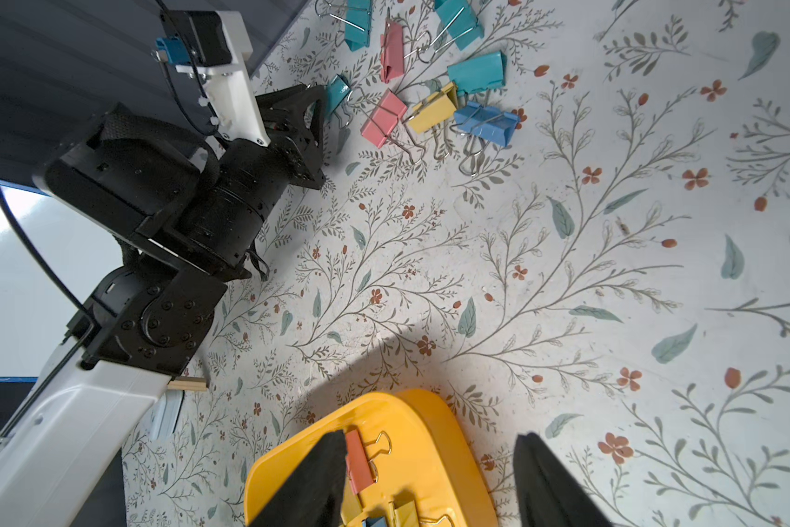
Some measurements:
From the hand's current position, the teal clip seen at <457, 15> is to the right.
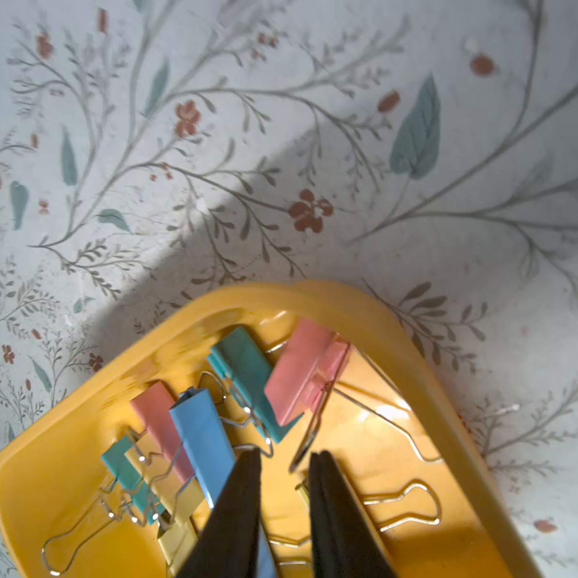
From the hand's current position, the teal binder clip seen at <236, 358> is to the left.
